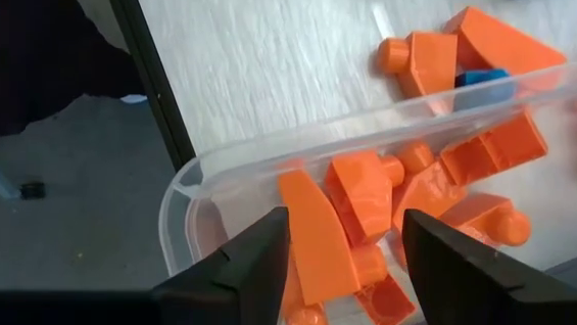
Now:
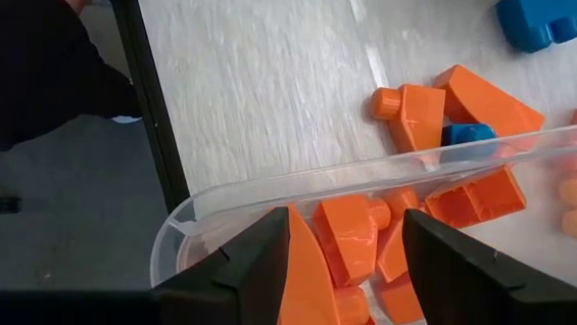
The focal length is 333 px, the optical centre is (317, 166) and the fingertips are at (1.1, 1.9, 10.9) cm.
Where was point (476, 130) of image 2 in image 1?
[491, 76]
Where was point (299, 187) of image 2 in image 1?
[307, 141]
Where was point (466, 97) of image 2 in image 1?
[479, 41]
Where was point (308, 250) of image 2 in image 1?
[322, 212]
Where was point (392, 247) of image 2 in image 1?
[407, 204]
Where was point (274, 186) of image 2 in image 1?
[280, 142]
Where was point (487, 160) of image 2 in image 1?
[505, 103]
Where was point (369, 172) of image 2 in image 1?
[377, 122]
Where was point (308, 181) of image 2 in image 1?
[316, 134]
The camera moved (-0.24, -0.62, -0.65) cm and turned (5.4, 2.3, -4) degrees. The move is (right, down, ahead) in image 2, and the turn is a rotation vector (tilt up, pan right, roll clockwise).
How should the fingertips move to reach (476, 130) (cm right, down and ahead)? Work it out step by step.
Match in image 1: (491, 76)
Lens distortion: small
With the camera's turn undone = (491, 76) rotated by (-5.4, -2.3, 4) degrees = (476, 122)
Disparity in y = 122 - 130 = -8 px, too small to triangulate
Depth: about 26.4 cm
Right of the camera = (x - centre x) * depth / focal length = (476 - 317) * 26.4 / 333 = 12.6 cm
Down from the camera = (y - centre y) * depth / focal length = (130 - 166) * 26.4 / 333 = -2.9 cm
From the fingertips = (right, down, depth) - fingertips = (12.6, -2.9, 26.4) - (1.1, 1.9, 10.9) = (11.5, -4.8, 15.5) cm
Would closing now pinch that exact spot? no
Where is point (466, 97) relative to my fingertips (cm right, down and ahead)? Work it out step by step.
Match in image 1: (479, 41)
Lens distortion: small
With the camera's turn undone = (479, 41) rotated by (-5.4, -2.3, 4) degrees = (465, 88)
Disparity in y = 88 - 97 = -9 px, too small to triangulate
Depth: about 28.1 cm
Right of the camera = (x - centre x) * depth / focal length = (466 - 317) * 28.1 / 333 = 12.6 cm
Down from the camera = (y - centre y) * depth / focal length = (97 - 166) * 28.1 / 333 = -5.8 cm
From the fingertips = (right, down, depth) - fingertips = (12.6, -5.8, 28.1) - (1.1, 1.9, 10.9) = (11.5, -7.7, 17.2) cm
Would closing now pinch that exact spot? no
